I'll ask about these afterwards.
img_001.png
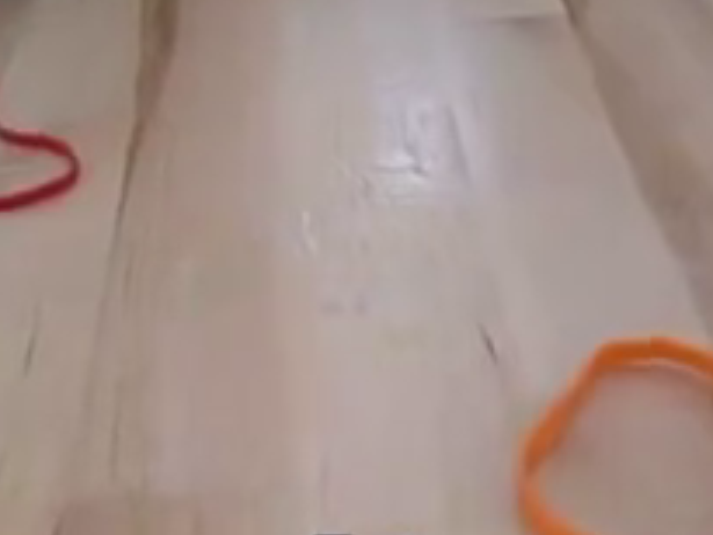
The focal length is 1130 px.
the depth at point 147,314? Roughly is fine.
About 259 millimetres.
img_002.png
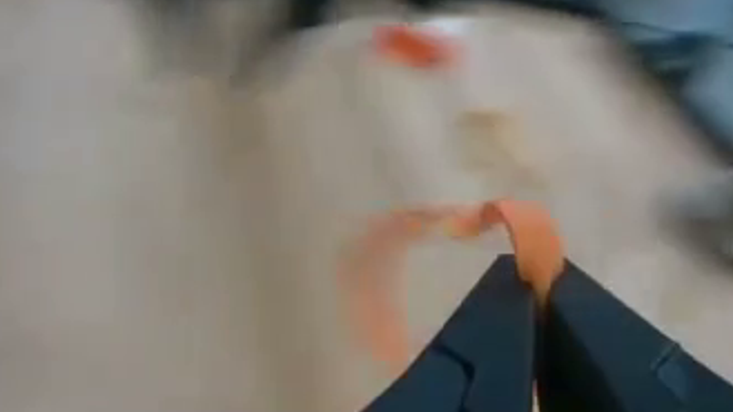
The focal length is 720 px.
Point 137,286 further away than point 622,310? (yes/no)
Yes.
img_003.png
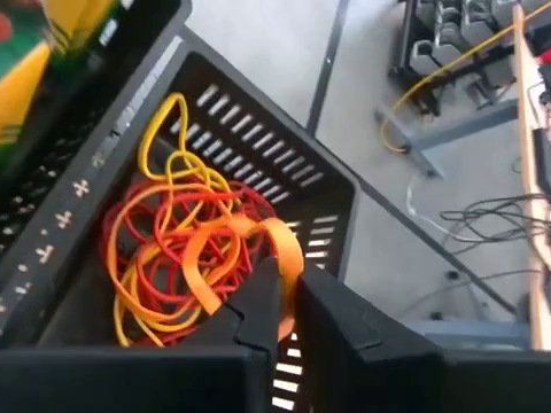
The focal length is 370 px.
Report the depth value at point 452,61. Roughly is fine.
About 2196 millimetres.
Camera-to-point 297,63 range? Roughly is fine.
About 1856 millimetres.
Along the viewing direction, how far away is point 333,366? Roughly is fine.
About 69 millimetres.
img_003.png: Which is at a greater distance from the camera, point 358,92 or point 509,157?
Point 509,157.
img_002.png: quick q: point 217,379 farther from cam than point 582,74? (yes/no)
No.
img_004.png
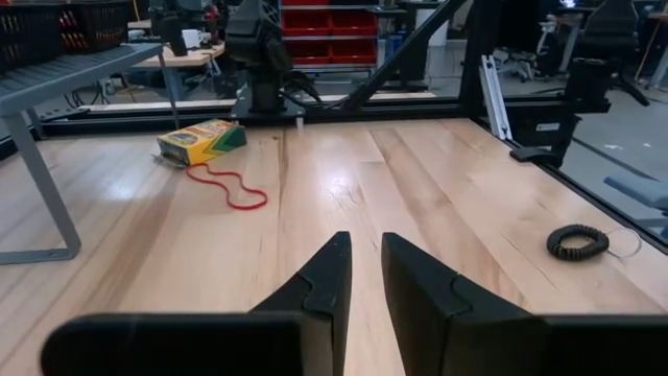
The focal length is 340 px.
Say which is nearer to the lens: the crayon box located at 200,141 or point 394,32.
The crayon box located at 200,141.
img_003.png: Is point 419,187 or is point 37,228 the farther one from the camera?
Point 419,187.
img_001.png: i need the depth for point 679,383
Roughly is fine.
About 233 millimetres.
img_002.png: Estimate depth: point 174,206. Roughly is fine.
About 363 millimetres.
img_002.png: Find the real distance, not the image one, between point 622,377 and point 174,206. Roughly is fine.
About 319 millimetres.
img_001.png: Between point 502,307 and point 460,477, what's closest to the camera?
Point 460,477.
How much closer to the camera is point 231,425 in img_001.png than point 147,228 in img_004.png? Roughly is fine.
101 millimetres.
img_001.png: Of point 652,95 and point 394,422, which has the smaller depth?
Point 394,422.
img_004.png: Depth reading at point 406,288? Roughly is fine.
About 78 millimetres.
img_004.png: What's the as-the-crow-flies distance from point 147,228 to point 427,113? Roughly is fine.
About 478 millimetres.
